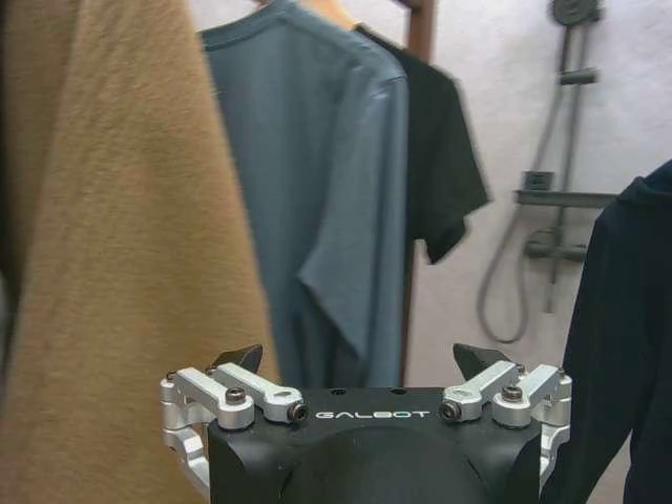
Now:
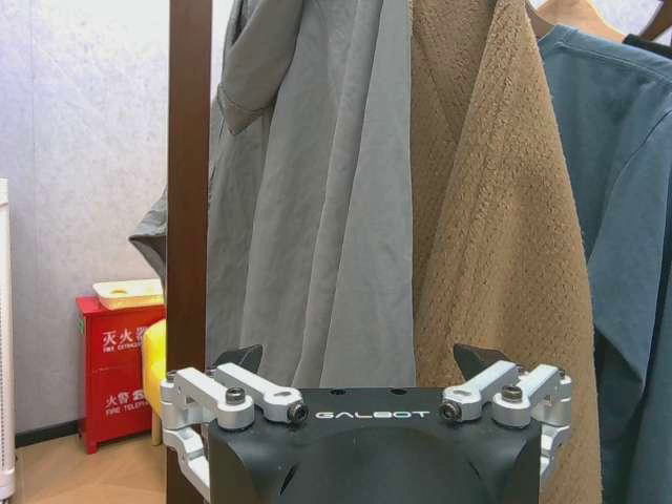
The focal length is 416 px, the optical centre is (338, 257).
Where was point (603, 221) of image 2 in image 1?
[326, 202]
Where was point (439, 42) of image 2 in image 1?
out of view
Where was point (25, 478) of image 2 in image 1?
out of view
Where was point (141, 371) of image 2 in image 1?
out of view
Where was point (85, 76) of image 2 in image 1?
out of view
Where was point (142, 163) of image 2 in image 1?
out of view
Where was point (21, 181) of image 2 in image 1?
out of view
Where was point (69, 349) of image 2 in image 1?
out of view
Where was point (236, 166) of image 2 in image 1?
out of view
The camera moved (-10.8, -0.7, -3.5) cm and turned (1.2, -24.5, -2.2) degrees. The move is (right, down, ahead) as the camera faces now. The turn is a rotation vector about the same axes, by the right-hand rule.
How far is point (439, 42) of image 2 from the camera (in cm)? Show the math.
In image 1: out of view, so can't triangulate
Estimated depth ≈ 23.2 cm
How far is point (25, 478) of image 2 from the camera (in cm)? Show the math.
In image 1: out of view, so can't triangulate
Estimated depth ≈ 121.5 cm
